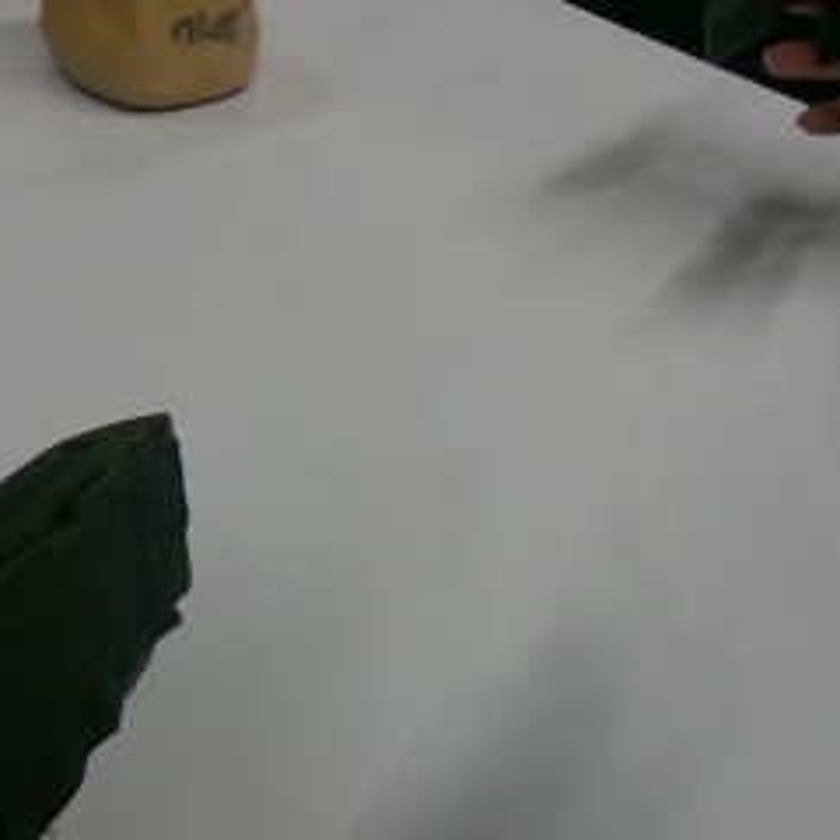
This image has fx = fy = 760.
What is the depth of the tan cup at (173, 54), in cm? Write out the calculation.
True span: about 7.7 cm
Edges: (54, 54), (253, 54)
Span in pixels = 253 - 54 = 199 px
Distance = focal length * true span / span in pixels = 760 * 7.7 / 199 = 29.4 cm
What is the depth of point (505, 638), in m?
0.176
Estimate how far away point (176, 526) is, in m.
0.095
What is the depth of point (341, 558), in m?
0.181
